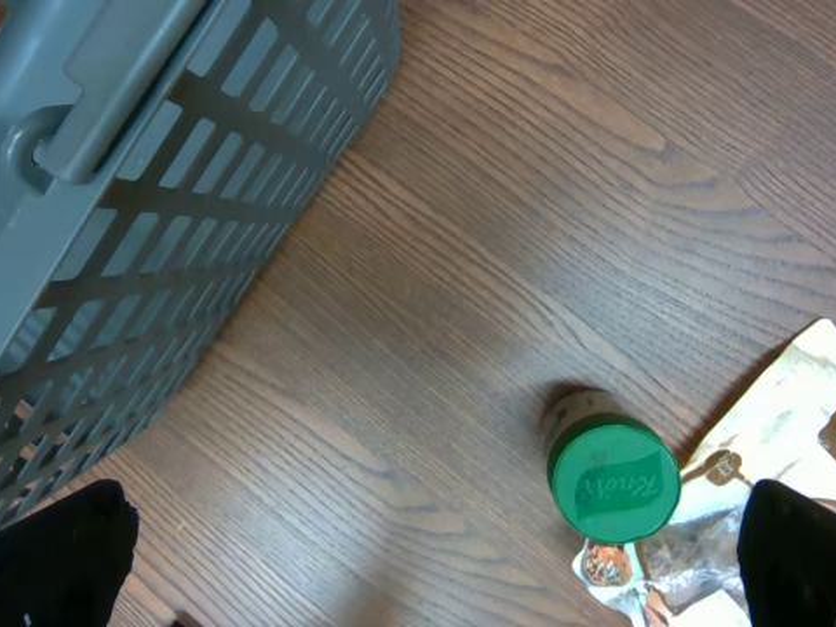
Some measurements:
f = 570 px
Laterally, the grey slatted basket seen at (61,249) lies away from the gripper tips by 9 cm to the left.
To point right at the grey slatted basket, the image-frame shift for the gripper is up.
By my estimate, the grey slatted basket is 14 cm from the camera.
